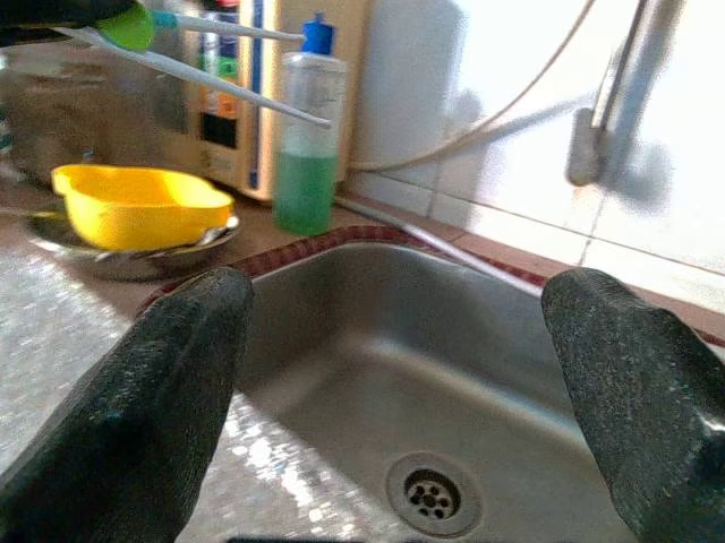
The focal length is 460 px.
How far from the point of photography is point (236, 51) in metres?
0.457

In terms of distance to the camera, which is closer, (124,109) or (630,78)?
(630,78)

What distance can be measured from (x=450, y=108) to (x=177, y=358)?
532 mm

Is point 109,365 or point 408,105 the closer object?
point 109,365

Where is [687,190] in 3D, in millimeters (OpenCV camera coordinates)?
(315, -71, 436)

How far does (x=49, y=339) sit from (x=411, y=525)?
30.4cm

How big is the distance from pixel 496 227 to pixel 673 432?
0.503 meters

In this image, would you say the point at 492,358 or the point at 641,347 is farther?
the point at 492,358

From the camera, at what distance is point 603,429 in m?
0.079

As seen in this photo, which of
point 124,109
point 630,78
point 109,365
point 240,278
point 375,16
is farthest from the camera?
point 375,16

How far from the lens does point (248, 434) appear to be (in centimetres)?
19.5

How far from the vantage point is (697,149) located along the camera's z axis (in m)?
0.424

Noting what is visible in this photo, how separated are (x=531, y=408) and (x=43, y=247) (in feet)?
1.526

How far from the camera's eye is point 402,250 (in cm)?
51.4

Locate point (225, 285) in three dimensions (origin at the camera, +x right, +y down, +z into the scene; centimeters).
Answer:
(-2.7, 0.4, 8.9)

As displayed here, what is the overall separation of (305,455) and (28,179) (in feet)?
1.668

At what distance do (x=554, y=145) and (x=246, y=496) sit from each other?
0.461 m

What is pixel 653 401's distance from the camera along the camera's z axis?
66 millimetres

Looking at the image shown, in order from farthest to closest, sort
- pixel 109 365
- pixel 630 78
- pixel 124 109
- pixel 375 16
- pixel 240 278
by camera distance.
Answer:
pixel 375 16 → pixel 124 109 → pixel 630 78 → pixel 240 278 → pixel 109 365

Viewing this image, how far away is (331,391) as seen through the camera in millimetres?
493

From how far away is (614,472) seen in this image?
0.075 metres

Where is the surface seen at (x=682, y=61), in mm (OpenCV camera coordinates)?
(294, -186, 413)

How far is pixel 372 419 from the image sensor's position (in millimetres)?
470
